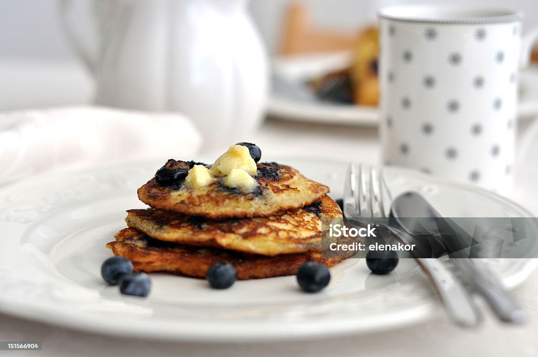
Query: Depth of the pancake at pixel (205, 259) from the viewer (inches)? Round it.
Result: Roughly 15 inches.
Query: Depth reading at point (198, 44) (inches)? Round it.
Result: It's about 23 inches away.
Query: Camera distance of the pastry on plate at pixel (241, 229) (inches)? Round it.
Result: Depth: 15 inches.
